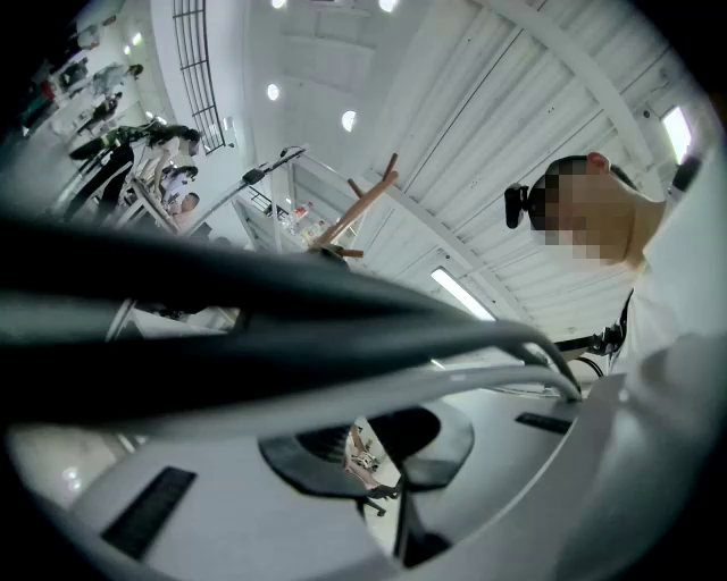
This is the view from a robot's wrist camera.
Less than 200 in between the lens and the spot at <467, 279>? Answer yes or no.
Yes
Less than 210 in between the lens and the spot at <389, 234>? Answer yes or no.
Yes
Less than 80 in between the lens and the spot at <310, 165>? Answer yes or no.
Yes
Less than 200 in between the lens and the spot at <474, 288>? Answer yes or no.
Yes
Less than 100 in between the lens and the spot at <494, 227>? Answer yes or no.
Yes
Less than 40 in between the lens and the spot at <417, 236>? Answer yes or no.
No
